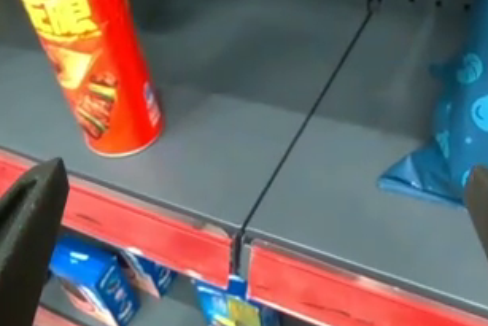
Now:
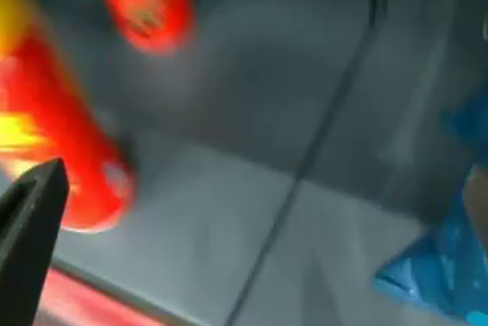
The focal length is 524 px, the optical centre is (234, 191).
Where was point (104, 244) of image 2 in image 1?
[137, 165]
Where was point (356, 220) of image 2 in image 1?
[362, 140]
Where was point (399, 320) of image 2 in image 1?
[404, 210]
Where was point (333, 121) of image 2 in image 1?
[339, 75]
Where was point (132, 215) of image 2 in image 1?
[161, 145]
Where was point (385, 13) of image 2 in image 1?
[381, 0]
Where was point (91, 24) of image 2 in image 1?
hidden
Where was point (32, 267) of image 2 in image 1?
on the gripper
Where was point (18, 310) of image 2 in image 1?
on the gripper
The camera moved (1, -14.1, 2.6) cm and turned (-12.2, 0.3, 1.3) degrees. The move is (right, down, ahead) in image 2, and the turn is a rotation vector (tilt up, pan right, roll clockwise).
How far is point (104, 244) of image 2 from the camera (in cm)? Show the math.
In image 1: (137, 165)
Lens distortion: small
Corrected for the turn = (137, 165) rotated by (12.2, -0.3, -1.3) degrees = (129, 52)
Parallax in y = 52 - 244 = -192 px
Pixels from centre = 52 - 191 = -139 px
Depth = (focal length * move down - pixels from centre * move ahead) / parallax = (524 * (-14.1) - (-139) * 2.6) / (-192) = (-7388.4 - (-361.4)) / (-192) = -7027 / (-192) = 36.6 cm
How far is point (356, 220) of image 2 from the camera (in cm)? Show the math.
In image 1: (362, 140)
Lens distortion: small
Corrected for the turn = (362, 140) rotated by (12.2, -0.3, -1.3) degrees = (362, 20)
Parallax in y = 20 - 220 = -200 px
Pixels from centre = 20 - 191 = -171 px
Depth = (focal length * move down - pixels from centre * move ahead) / parallax = (524 * (-14.1) - (-171) * 2.6) / (-200) = (-7388.4 - (-444.6)) / (-200) = -6943.8 / (-200) = 34.7 cm
